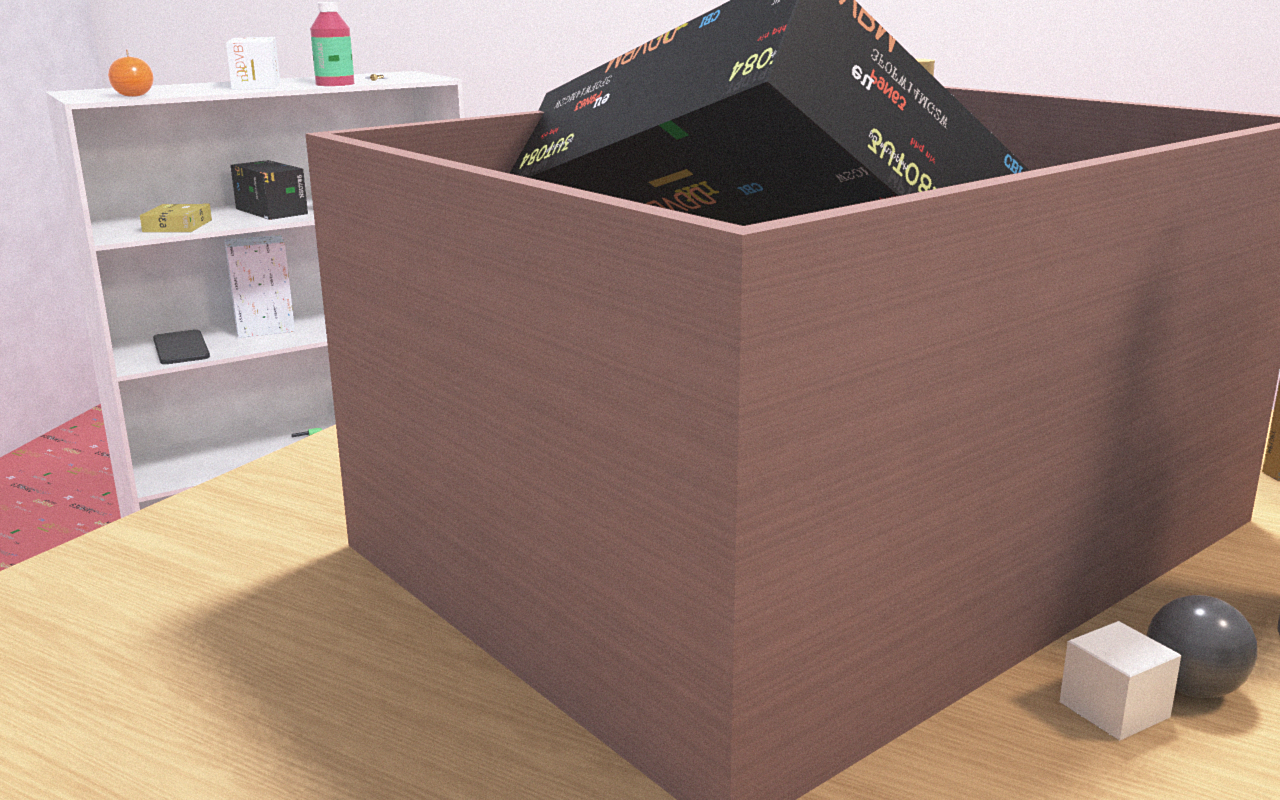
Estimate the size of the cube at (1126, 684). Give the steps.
Actual size ≈ 4.8 cm
Edge pixels: (1066, 652), (1171, 709)
Size in the image = √((1171 − 1066)² + (709 − 652)²) = 119 px
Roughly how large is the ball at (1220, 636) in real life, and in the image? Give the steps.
Actual size ≈ 3.2 cm
Edge pixels: (1181, 657), (1248, 622)
Size in the image = √((1248 − 1181)² + (657 − 622)²) = 76 px
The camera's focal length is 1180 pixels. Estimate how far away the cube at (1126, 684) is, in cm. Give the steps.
Depth = focal length × actual size ÷ size in the image = 1180 × 4.8 ÷ 119 = 47.6 cm
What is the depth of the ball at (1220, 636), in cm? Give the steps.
Depth = focal length × actual size ÷ size in the image = 1180 × 3.2 ÷ 76 = 49.7 cm
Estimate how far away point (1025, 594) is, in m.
0.517
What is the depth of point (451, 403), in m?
0.513
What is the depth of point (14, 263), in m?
3.100
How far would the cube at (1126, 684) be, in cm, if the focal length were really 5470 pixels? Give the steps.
Depth = focal length × actual size ÷ size in the image = 5470 × 4.8 ÷ 119 = 220.6 cm
